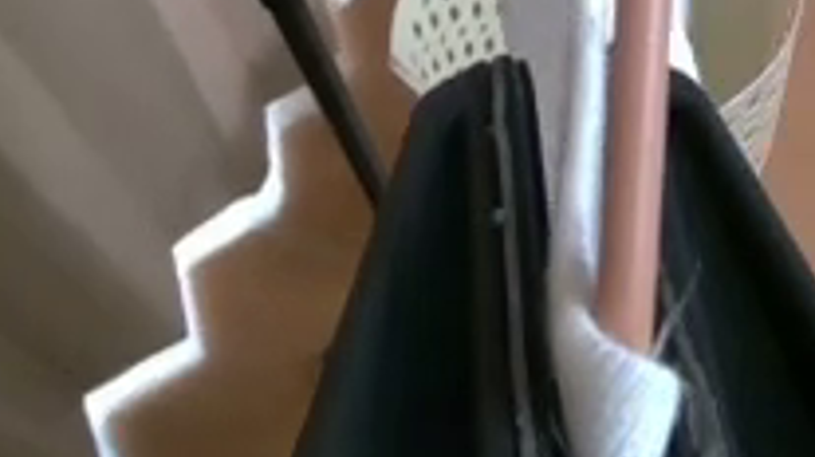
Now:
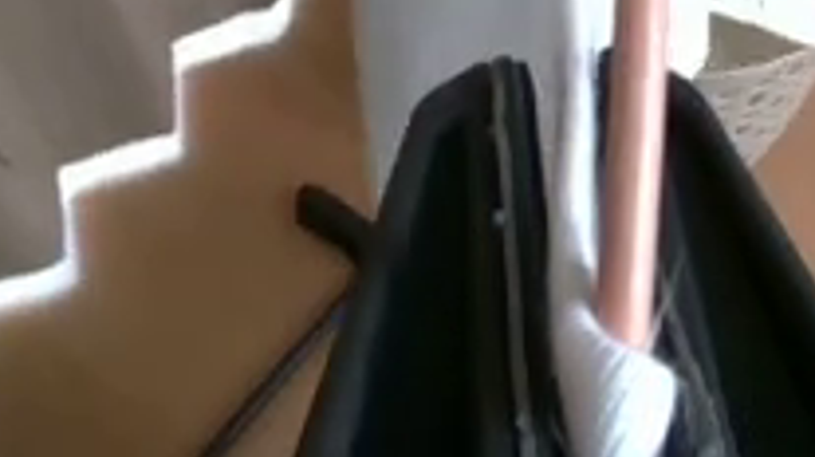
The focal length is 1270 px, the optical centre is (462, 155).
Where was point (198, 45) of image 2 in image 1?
[197, 242]
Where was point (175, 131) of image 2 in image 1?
[189, 333]
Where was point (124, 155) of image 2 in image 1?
[144, 368]
